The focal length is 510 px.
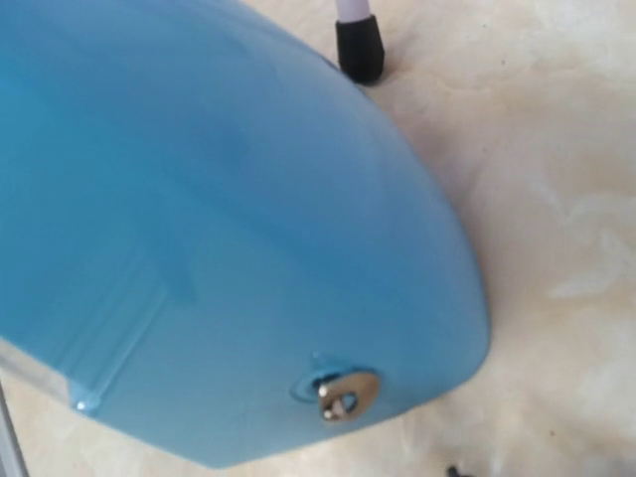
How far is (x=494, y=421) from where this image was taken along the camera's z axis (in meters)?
0.129

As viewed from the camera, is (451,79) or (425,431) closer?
(425,431)

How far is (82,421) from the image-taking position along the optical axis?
20.7 centimetres

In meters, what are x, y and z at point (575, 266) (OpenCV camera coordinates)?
(0.076, 0.008, 0.136)

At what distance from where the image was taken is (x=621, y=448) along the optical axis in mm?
110

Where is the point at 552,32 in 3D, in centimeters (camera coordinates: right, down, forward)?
(9.1, -7.9, 17.5)

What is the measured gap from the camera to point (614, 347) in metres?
0.122

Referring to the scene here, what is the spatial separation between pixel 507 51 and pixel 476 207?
2.73 inches

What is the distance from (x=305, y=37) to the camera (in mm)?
249

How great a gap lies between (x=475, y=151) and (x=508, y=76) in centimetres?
3.5

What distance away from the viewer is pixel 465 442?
131mm

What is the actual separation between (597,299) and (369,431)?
3.00 inches

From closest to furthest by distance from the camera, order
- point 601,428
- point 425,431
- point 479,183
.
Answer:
point 601,428
point 425,431
point 479,183

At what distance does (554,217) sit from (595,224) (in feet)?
0.042

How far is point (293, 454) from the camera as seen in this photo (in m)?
0.154

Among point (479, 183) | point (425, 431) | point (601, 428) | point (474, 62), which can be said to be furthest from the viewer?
point (474, 62)

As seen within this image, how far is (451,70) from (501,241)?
0.079m

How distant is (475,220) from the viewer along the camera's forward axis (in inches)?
6.25

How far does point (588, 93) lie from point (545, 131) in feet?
0.070

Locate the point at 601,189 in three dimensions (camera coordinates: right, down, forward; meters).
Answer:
(0.088, -0.015, 0.142)

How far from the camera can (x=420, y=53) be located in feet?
0.669

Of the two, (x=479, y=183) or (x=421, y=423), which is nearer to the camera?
(x=421, y=423)
